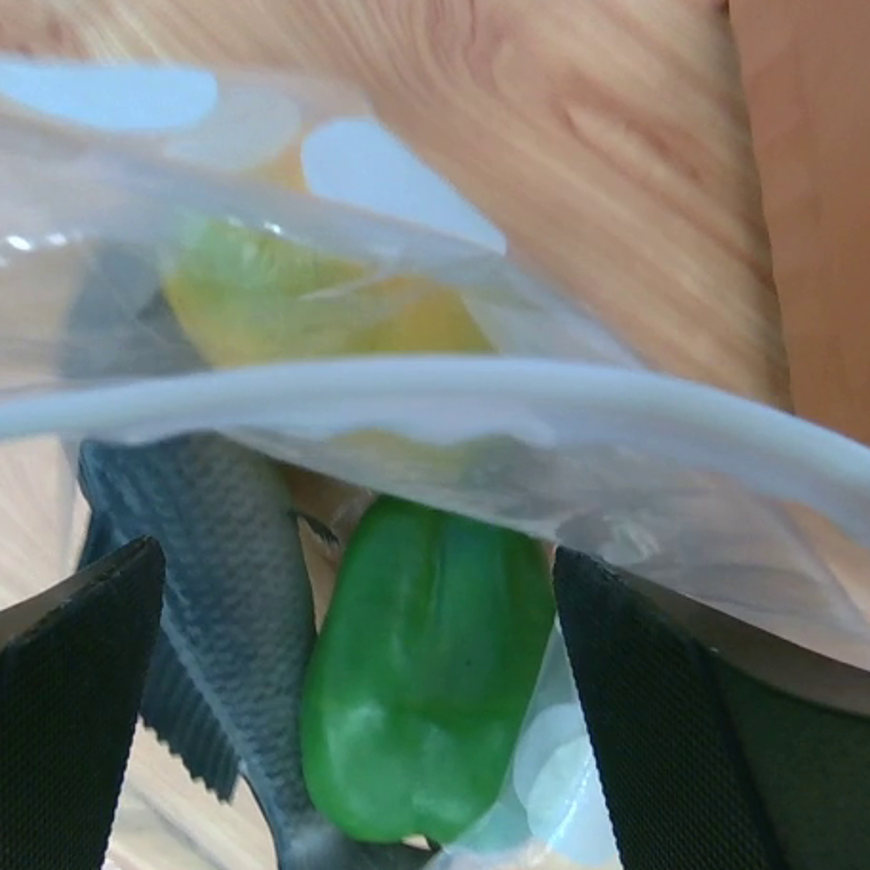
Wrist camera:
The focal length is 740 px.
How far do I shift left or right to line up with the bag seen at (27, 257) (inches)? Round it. 4 in left.
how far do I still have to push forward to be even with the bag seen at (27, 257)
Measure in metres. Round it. ~0.12 m.
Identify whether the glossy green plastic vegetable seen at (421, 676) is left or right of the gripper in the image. Right.
